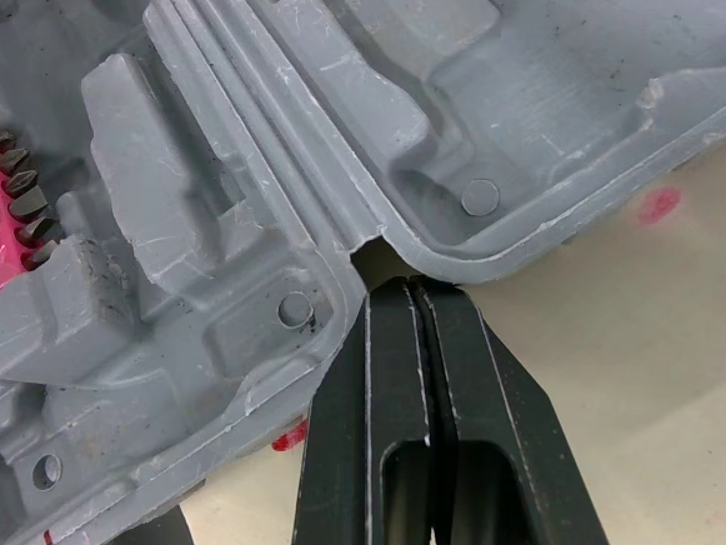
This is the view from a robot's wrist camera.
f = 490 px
[request] how far away is the spot at column 174, row 380 from the camera in this shot
A rough figure will do. Use a full sentence.
[reply] The spot at column 174, row 380 appears at a camera distance of 115 millimeters.
[request] how far away is the spot at column 68, row 314 from the camera in this shot
A rough figure will do. Use a full sentence.
[reply] The spot at column 68, row 314 appears at a camera distance of 112 millimeters.
[request] how far away is the spot at column 647, row 504 from the camera in this shot
A rough figure will do. Use a full sentence.
[reply] The spot at column 647, row 504 appears at a camera distance of 91 millimeters.
[request] how far away is the spot at column 286, row 76 from the camera in this shot
A rough figure will do. Use a full sentence.
[reply] The spot at column 286, row 76 appears at a camera distance of 106 millimeters.
[request] how far away is the spot at column 139, row 356 from the camera in this shot
A rough figure will do. Use a full sentence.
[reply] The spot at column 139, row 356 appears at a camera distance of 117 millimeters.
[request] how far away is the spot at column 369, row 26 from the camera in this shot
A rough figure will do. Use a full sentence.
[reply] The spot at column 369, row 26 appears at a camera distance of 116 millimeters.
[request] Distance of the spot at column 233, row 84 from the lens? A rough figure will do. Use a full sentence.
[reply] The photo places the spot at column 233, row 84 at a depth of 111 millimeters.
[request] The spot at column 647, row 504 is how far from the spot at column 174, row 380? A rough figure will do. Use a full sentence.
[reply] Measured point to point, the spot at column 174, row 380 and the spot at column 647, row 504 are 101 millimeters apart.
